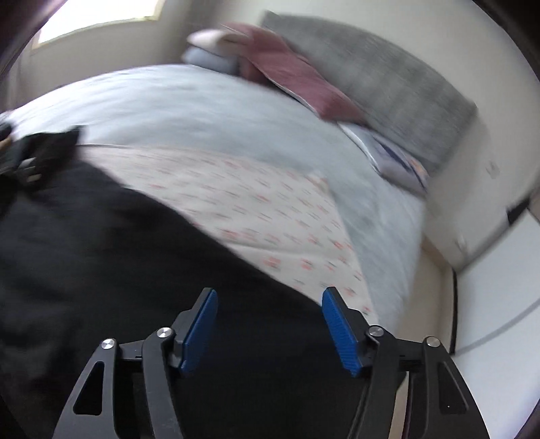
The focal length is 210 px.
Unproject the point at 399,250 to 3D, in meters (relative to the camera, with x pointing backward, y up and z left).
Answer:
(-0.370, -0.028, -0.265)

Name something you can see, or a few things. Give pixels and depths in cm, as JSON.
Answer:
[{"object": "cherry-print sheet", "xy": [270, 209], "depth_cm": 32.6}, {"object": "bed", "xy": [202, 108], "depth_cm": 52.3}]

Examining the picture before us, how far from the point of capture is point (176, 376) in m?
0.06

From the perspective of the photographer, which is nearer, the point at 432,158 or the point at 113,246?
the point at 113,246

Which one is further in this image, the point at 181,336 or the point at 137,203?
the point at 137,203

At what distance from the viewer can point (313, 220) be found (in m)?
0.34

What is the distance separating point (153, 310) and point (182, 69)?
54.54 inches

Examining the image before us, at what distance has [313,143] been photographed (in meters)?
0.58

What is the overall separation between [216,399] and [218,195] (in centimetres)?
26.7

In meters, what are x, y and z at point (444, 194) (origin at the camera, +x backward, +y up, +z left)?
(-1.001, 0.280, -1.150)

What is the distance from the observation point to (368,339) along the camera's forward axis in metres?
0.07

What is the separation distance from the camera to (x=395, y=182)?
61.9cm

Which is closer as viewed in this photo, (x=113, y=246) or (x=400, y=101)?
(x=113, y=246)

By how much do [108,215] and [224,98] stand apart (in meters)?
0.67

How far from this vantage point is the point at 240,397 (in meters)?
0.12

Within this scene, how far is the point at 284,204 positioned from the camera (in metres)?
0.35

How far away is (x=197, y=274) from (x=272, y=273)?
10.6 cm

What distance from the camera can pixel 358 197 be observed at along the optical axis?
1.483 ft
